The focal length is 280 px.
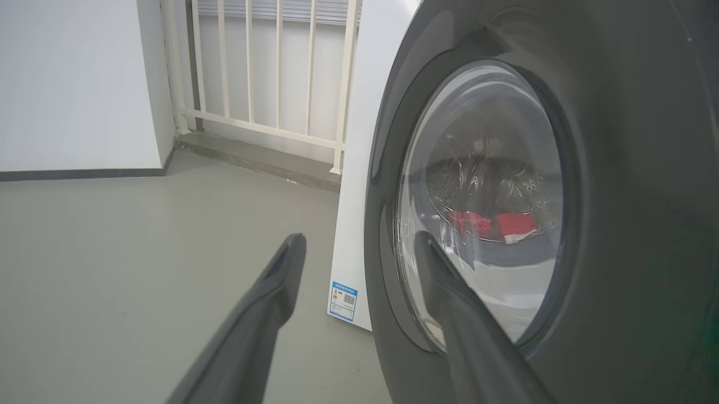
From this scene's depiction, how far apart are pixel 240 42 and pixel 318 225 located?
41.06 inches

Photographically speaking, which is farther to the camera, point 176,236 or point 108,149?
point 108,149

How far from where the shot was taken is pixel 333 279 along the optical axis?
67.1cm

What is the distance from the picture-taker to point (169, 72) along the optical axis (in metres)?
1.448

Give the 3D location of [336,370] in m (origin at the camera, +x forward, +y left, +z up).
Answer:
(0.626, 0.054, -0.350)

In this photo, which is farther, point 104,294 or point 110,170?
point 110,170

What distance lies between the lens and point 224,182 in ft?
4.648

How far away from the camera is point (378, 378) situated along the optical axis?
2.034ft

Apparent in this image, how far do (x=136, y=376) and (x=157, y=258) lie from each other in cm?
42.7

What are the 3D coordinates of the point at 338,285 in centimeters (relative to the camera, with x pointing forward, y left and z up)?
(67.4, 5.4, -16.7)

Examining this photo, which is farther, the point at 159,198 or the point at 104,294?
the point at 159,198

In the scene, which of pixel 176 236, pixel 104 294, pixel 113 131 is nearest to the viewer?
pixel 104 294

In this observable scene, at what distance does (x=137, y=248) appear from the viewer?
2.939ft

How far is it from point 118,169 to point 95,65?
0.489 meters

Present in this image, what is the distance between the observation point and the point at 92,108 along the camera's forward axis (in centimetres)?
121.7

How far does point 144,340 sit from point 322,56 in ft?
4.174

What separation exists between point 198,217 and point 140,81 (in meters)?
0.758

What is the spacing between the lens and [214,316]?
0.705m

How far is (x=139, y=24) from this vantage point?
1.128 metres

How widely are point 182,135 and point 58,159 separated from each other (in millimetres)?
591

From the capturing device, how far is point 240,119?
1509mm

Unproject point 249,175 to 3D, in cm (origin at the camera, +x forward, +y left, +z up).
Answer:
(151.3, 61.8, 23.6)

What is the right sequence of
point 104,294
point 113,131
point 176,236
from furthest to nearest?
point 113,131, point 176,236, point 104,294
